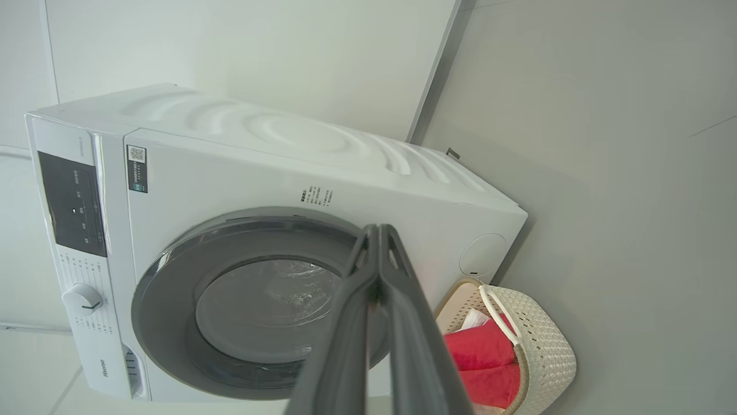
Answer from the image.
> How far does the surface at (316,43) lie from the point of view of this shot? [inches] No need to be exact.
The depth of the surface at (316,43) is 31 inches.
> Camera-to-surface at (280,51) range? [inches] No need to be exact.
The estimated depth of the surface at (280,51) from the camera is 30 inches.
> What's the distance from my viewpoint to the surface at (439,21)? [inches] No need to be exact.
The surface at (439,21) sits 31 inches from the camera.
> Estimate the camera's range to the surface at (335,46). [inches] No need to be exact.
In this image, the depth of the surface at (335,46) is roughly 31 inches.
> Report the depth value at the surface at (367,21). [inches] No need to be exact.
Along the camera's viewing axis, the surface at (367,21) is 30 inches out.
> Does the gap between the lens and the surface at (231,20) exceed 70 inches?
no
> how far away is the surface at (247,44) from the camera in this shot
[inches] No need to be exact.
The depth of the surface at (247,44) is 30 inches.
